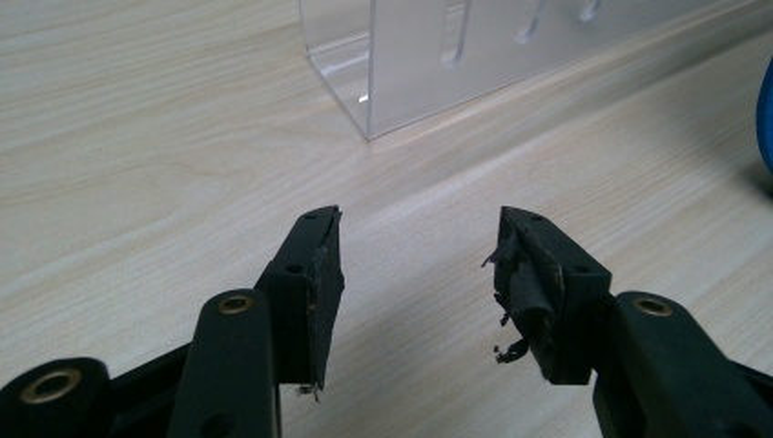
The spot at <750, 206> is 0 millimetres above the table.
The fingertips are 32 millimetres off the table.
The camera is 132 millimetres above the table.
